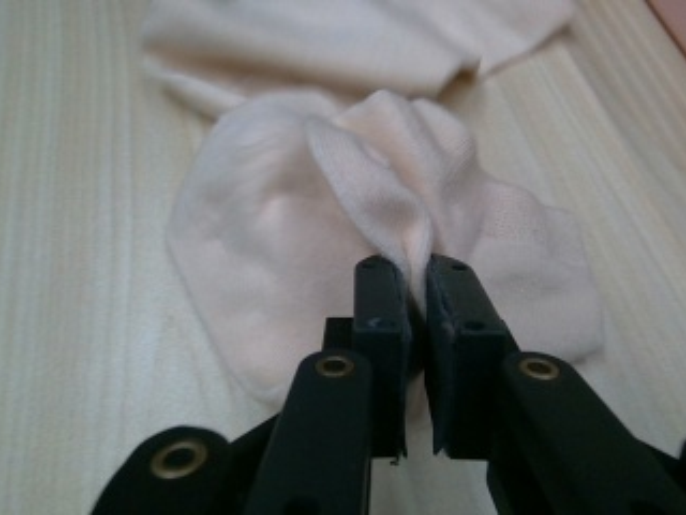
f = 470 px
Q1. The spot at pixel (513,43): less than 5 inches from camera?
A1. No

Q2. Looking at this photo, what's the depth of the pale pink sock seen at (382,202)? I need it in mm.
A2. Roughly 115 millimeters.

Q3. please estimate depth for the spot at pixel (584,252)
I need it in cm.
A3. The depth is 12.3 centimeters.

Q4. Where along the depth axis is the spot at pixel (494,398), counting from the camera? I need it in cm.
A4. Depth: 7.1 centimeters.

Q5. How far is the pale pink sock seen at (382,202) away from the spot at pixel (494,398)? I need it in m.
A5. It's about 0.057 meters.

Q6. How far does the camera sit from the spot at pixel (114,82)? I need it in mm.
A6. Looks like 168 millimeters.

